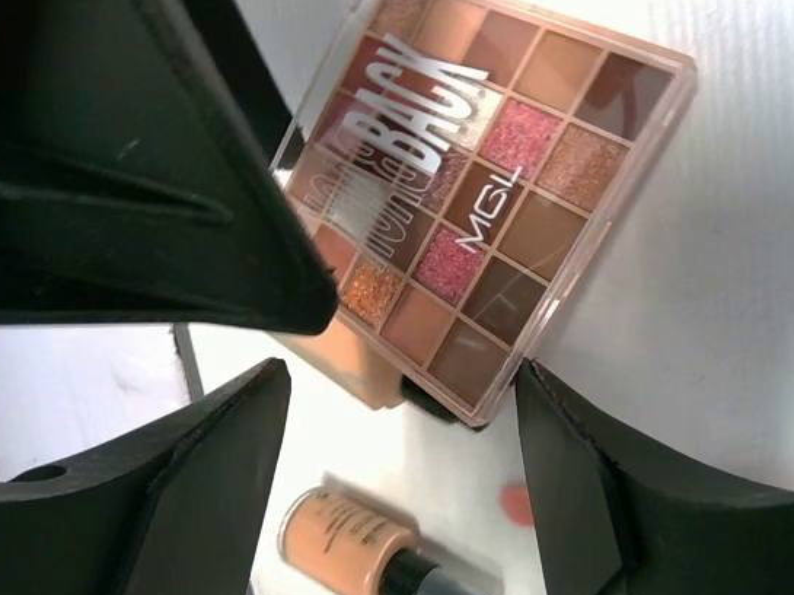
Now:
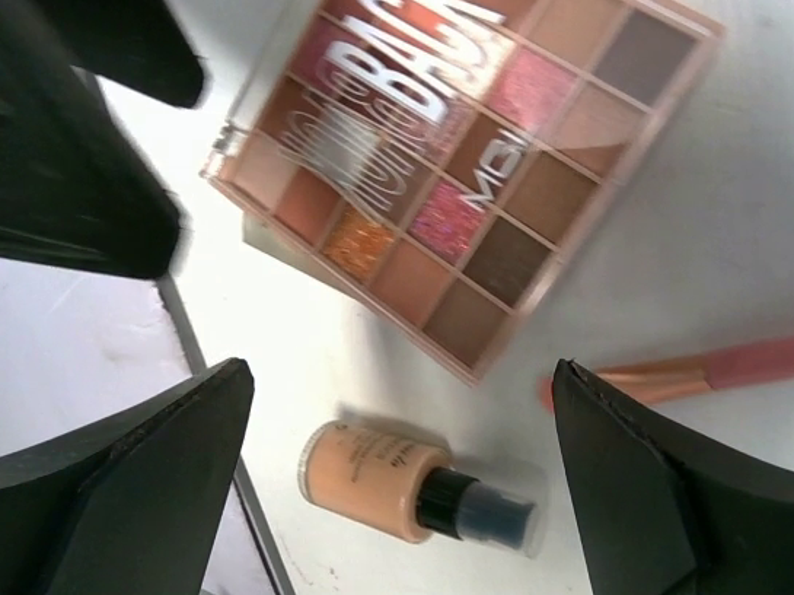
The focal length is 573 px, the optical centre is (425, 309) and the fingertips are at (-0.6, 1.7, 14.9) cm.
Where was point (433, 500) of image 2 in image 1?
[395, 580]
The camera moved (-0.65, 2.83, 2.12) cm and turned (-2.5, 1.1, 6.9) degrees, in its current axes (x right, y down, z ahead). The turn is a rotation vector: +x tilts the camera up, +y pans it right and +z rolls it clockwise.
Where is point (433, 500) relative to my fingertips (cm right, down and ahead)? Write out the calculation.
In image 1: (395, 580)
Lens distortion: small
Without the rotation = (395, 580) rotated by (2.5, -1.1, -6.9) degrees = (415, 552)
Disparity in y = 552 − 500 = 52 px
Pixels from centre = 552 − 309 = 243 px
Depth = (focal length × move down − pixels from centre × move ahead) ÷ disparity = (573 × 2.83 − 243 × 2.12) ÷ 52 = (1621.59 − 515.16) ÷ 52 = 1106.43 ÷ 52 = 21.3 cm
Right of the camera = (x − centre x) × depth ÷ focal length = (433 − 425) × 21.3 ÷ 573 = 0.3 cm
Down from the camera = (y − centre y) × depth ÷ focal length = (500 − 309) × 21.3 ÷ 573 = 7.1 cm
Offset = (right, down, depth) − fingertips = (0.3, 7.1, 21.3) − (-0.6, 1.7, 14.9) = (0.9, 5.4, 6.4) cm
Between the fingers? no
